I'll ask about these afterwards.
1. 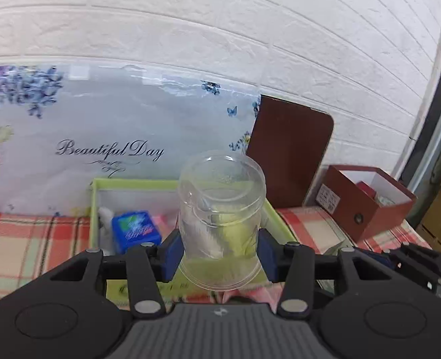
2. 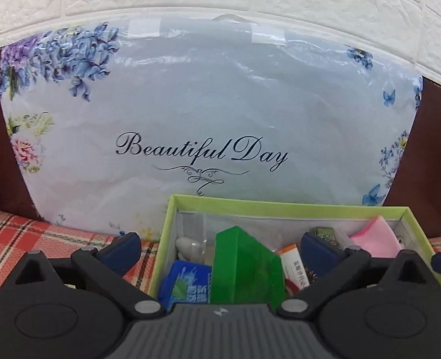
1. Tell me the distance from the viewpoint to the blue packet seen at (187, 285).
16.5 cm
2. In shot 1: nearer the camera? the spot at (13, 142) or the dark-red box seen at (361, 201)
the spot at (13, 142)
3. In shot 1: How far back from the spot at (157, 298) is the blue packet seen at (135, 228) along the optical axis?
22.9 cm
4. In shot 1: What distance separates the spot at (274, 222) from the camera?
38.7 cm
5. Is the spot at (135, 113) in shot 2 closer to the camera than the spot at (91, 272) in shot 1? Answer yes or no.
no
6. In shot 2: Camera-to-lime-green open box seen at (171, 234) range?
20.9 cm
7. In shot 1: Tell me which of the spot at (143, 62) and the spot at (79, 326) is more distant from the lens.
the spot at (143, 62)
